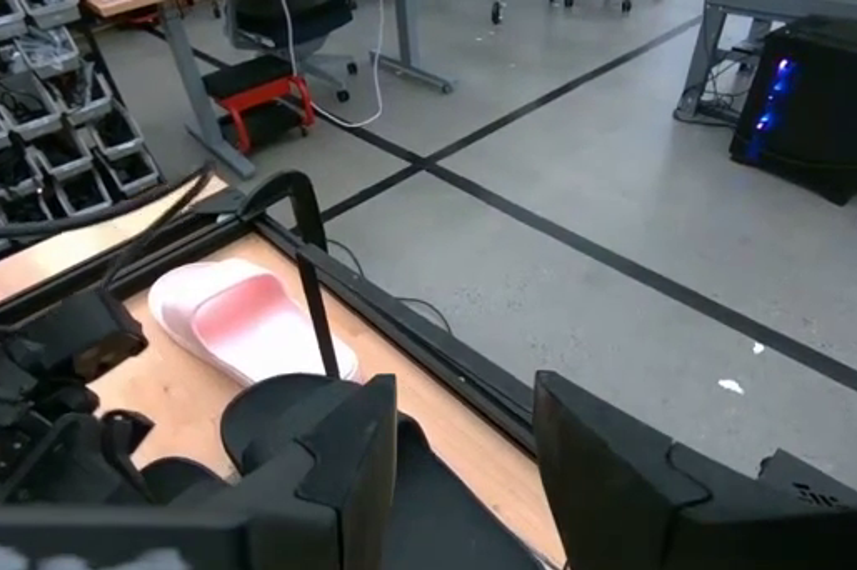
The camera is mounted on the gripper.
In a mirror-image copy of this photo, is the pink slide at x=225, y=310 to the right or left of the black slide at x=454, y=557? right
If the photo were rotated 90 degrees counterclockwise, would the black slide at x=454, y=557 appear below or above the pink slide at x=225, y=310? above
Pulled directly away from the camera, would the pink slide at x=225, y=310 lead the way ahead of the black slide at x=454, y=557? yes
